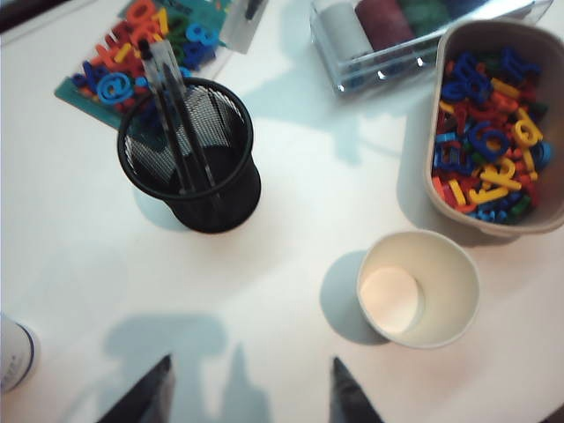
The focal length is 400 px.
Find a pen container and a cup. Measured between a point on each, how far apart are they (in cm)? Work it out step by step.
Pen container: at (208, 209), depth ≈ 33.0 cm
Cup: at (418, 281), depth ≈ 32.4 cm
Gap in the image plane ≈ 18.1 cm
Depth gap = 33.0 − 32.4 = 0.6 cm
Total distance = √(gap in the image plane² + depth gap²) = √(18.1² + 0.6²) = 18.1 cm
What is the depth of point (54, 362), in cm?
32.1
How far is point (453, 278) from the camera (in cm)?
27.0
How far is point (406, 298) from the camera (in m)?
0.322
